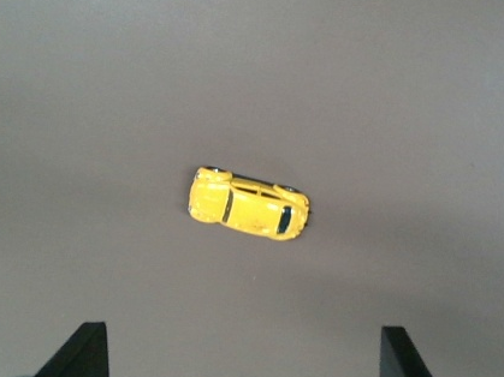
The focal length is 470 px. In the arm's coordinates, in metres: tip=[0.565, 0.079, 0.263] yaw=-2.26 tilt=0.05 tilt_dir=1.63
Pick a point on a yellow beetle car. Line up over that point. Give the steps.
Yellow beetle car: at (249, 205)
Going straight down, the gripper lands at: (272, 194)
Error right in the picture ≈ -0.019 m
Error up in the picture ≈ -0.008 m
Picture right, in the arm's axes = (cos(yaw), sin(yaw)) = (cos(-2.26), sin(-2.26)) = (-0.636, -0.772)
Picture up, in the arm's axes = (-sin(yaw), cos(yaw)) = (0.772, -0.636)
Move = error right × picture right + error up × picture up = -0.019 × (-0.636, -0.772) + (-0.008) × (0.772, -0.636) = (0.006, 0.020) m
Target = tip + move = (0.565, 0.079) + (0.006, 0.020) = (0.571, 0.099) m
Length of the move = √(0.006² + 0.020²) = 0.021 m
Lined up to begin with (within 0.02 m)? 0.021 ≥ 0.02, so no
